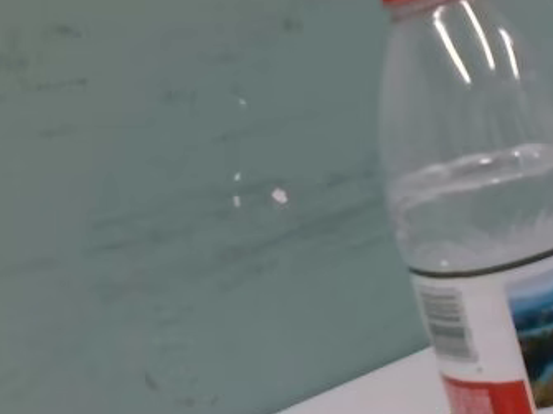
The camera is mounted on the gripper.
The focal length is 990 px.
checking depth order, the surface at <40, 324> or the bottle at pixel <522, 294> nearer the camera?
Options: the bottle at pixel <522, 294> | the surface at <40, 324>
the bottle at pixel <522, 294>
Range to the surface at <271, 203>?
Options: 29cm | 59cm
59cm
Length of the straight line joining the surface at <129, 154> and the bottle at pixel <522, 294>?
Options: 65cm | 277cm | 134cm | 31cm
31cm
What distance separates the surface at <271, 203> from the surface at <400, 330>?
Options: 6cm | 12cm
12cm
